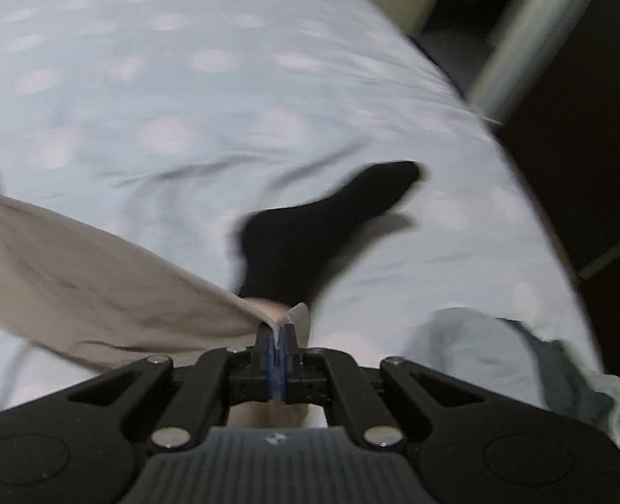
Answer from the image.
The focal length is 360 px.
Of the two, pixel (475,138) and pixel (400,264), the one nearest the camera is pixel (400,264).
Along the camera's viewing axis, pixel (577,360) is 41.6 centimetres out.
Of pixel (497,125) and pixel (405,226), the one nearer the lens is pixel (405,226).
